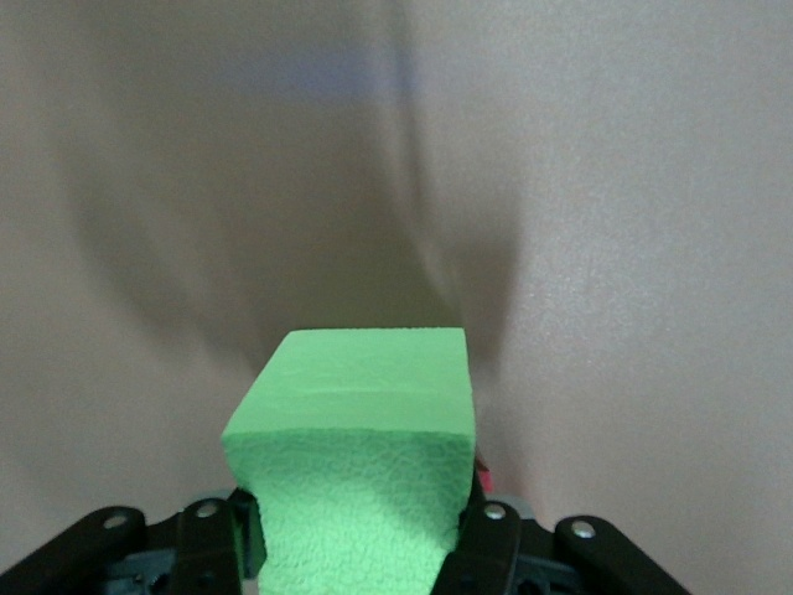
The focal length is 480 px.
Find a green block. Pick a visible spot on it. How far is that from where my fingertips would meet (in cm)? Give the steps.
Where the fingertips would meet: pixel (370, 484), depth ≈ 16.4 cm
Green block: pixel (348, 439), depth ≈ 10.8 cm
Forward = object depth - fingertip depth = 10.8 - 16.4 = -5.6 cm
Right of the fingertips ≈ -0.1 cm
Down from the fingertips ≈ -3.2 cm
Total distance = √(forward² + right² + down²) = √((-5.6)² + (-0.1)² + (-3.2)²) = 6.5 cm
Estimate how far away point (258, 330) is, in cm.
16.8
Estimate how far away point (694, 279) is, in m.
0.15
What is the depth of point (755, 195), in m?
0.14
